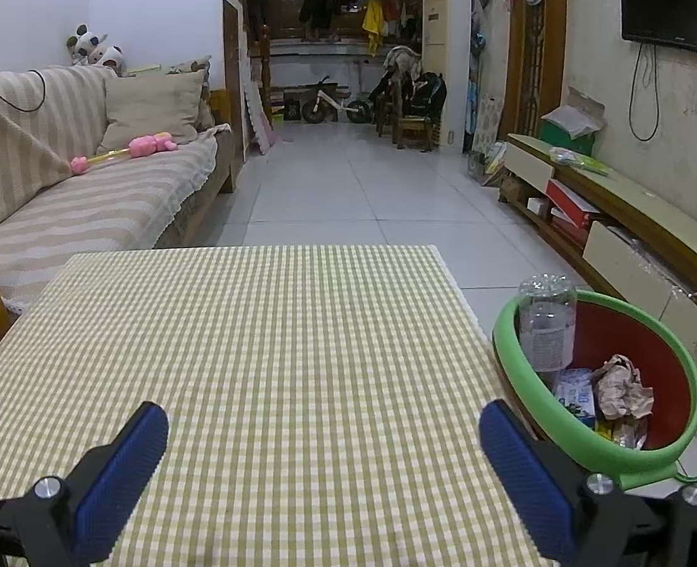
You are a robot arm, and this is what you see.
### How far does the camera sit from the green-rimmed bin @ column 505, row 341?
0.31 meters.

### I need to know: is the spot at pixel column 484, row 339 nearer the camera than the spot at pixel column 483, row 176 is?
Yep.

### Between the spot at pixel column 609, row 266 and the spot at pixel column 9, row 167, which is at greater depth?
I'd go with the spot at pixel column 609, row 266.

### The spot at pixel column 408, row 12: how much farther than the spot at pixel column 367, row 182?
The spot at pixel column 408, row 12 is 1.44 meters farther back.

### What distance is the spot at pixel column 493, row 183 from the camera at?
The depth is 2.33 meters.

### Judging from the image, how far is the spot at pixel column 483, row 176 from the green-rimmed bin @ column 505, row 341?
It's about 2.28 meters.

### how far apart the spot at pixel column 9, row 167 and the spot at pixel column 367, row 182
I get 1.87 meters.

